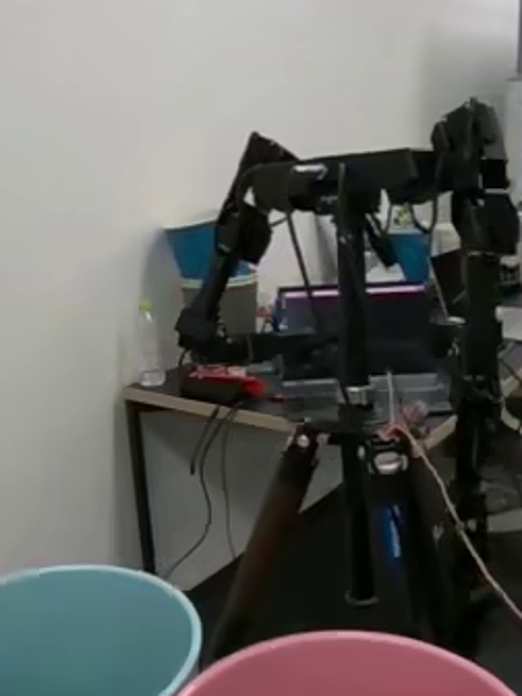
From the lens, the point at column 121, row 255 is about 195.2 centimetres away.
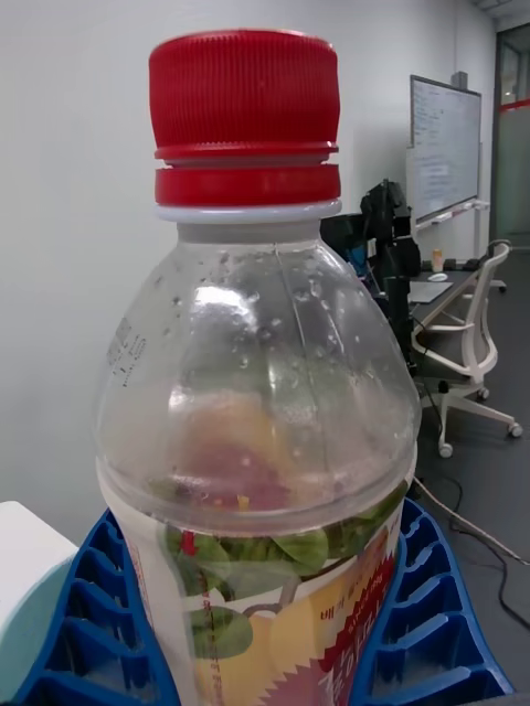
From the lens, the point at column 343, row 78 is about 259.5 centimetres away.
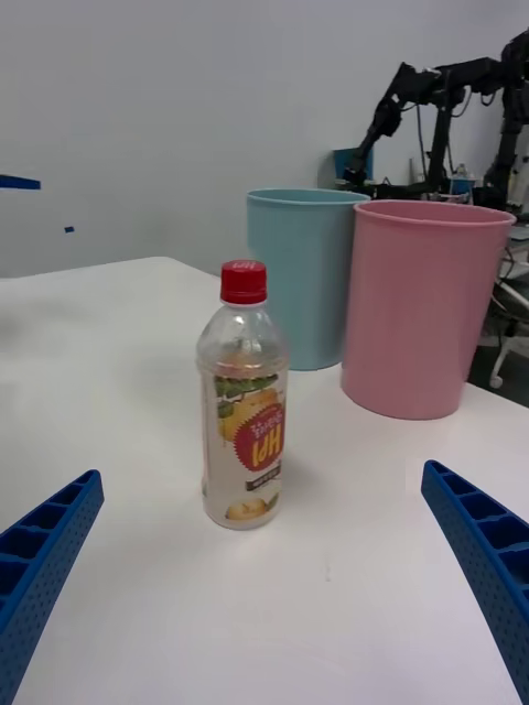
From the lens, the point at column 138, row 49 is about 139.8 centimetres away.
